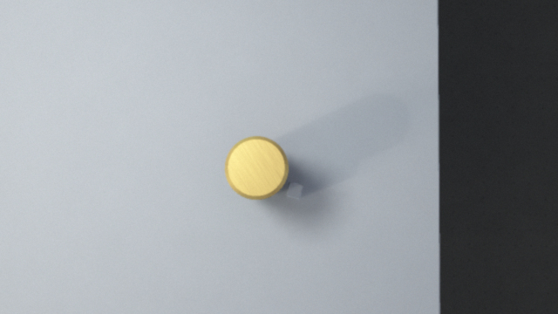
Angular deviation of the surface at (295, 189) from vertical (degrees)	90
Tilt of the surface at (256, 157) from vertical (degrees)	90
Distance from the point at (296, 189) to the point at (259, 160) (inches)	3
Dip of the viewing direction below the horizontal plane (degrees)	85
